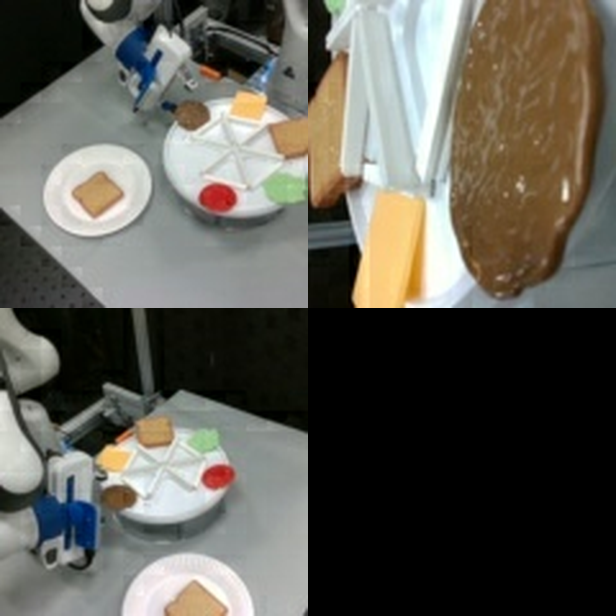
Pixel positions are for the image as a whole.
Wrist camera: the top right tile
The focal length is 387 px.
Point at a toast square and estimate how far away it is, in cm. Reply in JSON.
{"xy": [324, 137], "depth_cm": 25.9}
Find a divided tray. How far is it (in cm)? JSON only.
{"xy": [440, 96], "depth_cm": 11.7}
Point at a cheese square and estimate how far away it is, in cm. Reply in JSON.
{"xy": [389, 250], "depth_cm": 17.1}
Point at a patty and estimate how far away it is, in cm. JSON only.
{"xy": [527, 147], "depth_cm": 7.1}
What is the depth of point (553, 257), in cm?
6.0
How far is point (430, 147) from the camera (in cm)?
12.6
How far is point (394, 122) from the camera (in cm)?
14.4
